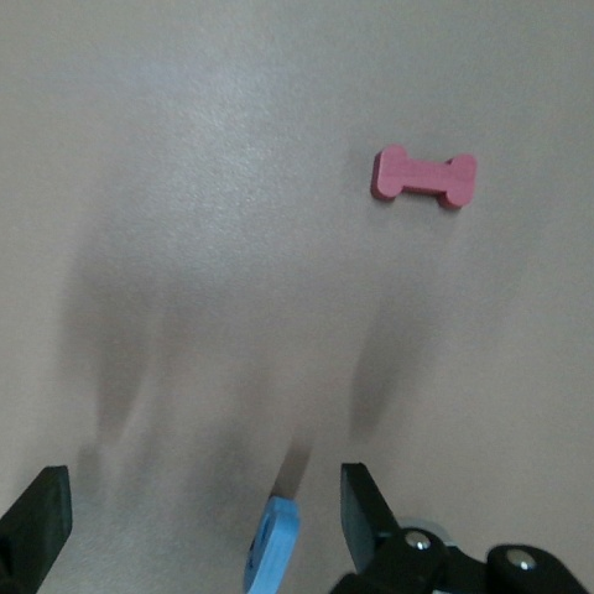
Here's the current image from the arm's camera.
Distance from the claw tips to the thin blue letter located at column 272, row 561 is estimated at 3 centimeters.
